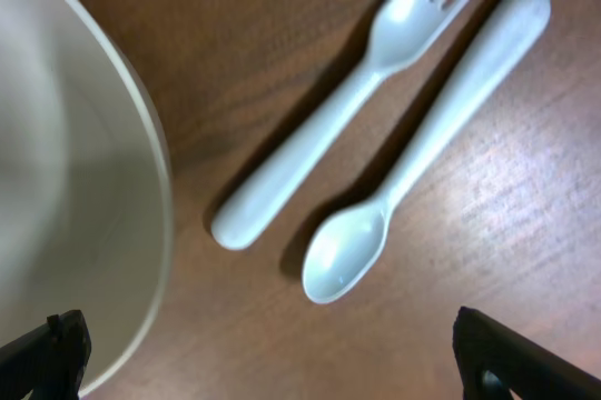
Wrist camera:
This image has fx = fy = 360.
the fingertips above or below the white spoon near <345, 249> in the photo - Below.
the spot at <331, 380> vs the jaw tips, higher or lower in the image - Lower.
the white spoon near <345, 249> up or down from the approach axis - Down.
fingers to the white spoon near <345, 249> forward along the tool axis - 7.7 cm.
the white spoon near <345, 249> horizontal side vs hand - Right.
